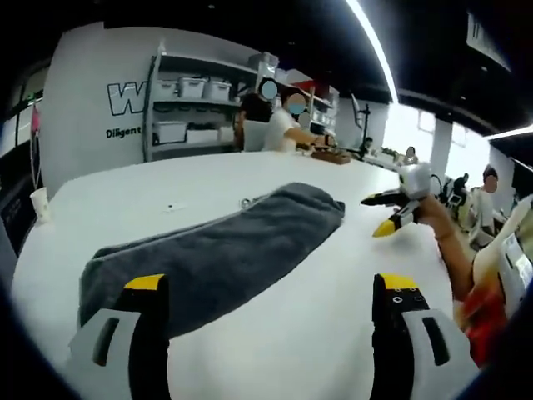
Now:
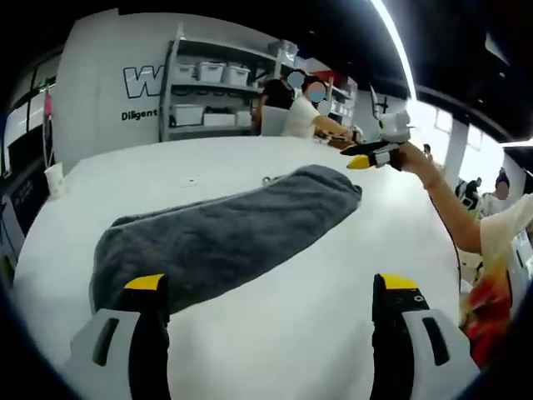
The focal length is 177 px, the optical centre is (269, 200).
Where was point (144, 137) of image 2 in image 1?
[128, 156]
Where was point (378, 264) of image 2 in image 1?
[362, 285]
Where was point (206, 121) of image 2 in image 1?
[188, 137]
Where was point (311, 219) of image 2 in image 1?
[289, 244]
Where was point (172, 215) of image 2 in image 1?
[150, 246]
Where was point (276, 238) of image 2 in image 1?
[252, 268]
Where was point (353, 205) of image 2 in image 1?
[336, 222]
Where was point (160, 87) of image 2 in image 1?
[143, 104]
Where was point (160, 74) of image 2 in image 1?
[142, 91]
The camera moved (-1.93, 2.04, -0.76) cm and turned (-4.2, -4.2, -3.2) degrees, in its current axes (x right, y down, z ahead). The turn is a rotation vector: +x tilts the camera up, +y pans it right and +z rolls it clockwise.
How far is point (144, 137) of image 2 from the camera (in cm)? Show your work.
Same point in image 1: (128, 156)
Lens distortion: too large to triangulate
Estimated depth ≈ 188.0 cm
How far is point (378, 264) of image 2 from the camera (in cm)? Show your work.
Same point in image 1: (362, 285)
Lens distortion: too large to triangulate
Estimated depth ≈ 21.5 cm
